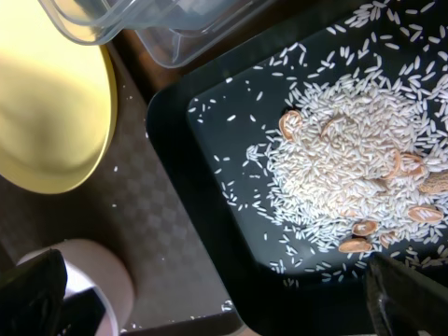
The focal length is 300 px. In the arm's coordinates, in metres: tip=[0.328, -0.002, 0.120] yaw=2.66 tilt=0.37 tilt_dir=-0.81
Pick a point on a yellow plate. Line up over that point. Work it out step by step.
Yellow plate: pixel (32, 84)
Spot straight below the gripper: (275, 164)
Offset right in the image ≈ -0.219 m
Offset up in the image ≈ 0.049 m
Image right, in the arm's axes = (cos(yaw), sin(yaw)) = (cos(2.66), sin(2.66)) = (-0.886, 0.463)
Image up, in the arm's axes = (-sin(yaw), cos(yaw)) = (-0.463, -0.886)
Move = offset right * image right + offset up * image up = -0.219 * (-0.886, 0.463) + 0.049 * (-0.463, -0.886) = (0.171, -0.145) m
New position = tip + move = (0.328, -0.002) + (0.171, -0.145) = (0.499, -0.147) m
Length of the move = sqrt(0.171^2 + (-0.145)^2) = 0.224 m
Lined up before moving (within 0.02 m)? 0.224 >= 0.02, so no
